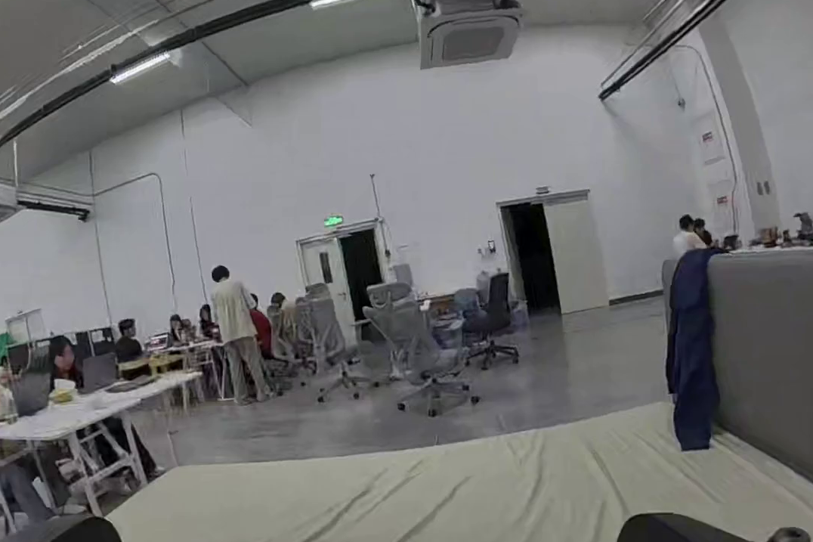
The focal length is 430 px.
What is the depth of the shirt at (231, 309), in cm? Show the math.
Actual size ≈ 73.3 cm
Edge pixels: (225, 279), (238, 339)
Size in the image = √((238 - 225)² + (339 - 279)²) = 61 px
Depth = focal length · actual size / size in the image = 430 · 73.3 / 61 = 516.7 cm
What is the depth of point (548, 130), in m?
6.822
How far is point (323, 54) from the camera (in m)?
6.921
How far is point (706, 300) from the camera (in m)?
0.980
